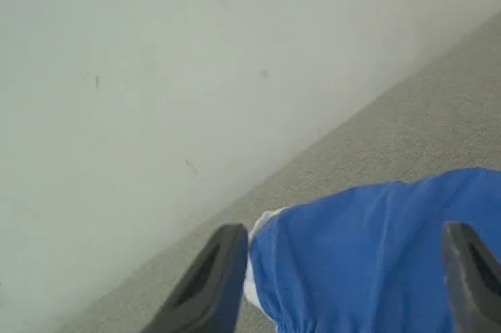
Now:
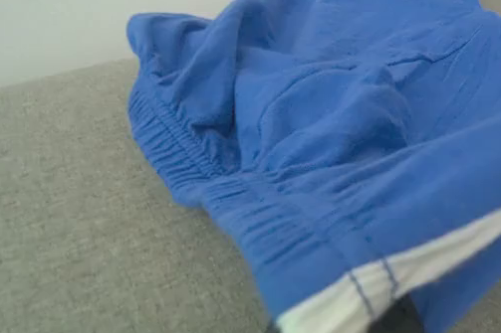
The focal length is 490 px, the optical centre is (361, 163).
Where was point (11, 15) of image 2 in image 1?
[97, 239]
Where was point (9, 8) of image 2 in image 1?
[94, 235]
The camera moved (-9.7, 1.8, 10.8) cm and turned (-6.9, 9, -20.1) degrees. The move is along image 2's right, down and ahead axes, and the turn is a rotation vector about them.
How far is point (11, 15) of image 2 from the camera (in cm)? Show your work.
Same point in image 1: (97, 239)
Lens distortion: too large to triangulate
Depth ≈ 35.5 cm
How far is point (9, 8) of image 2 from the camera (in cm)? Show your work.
Same point in image 1: (94, 235)
Lens distortion: too large to triangulate
Depth ≈ 35.1 cm
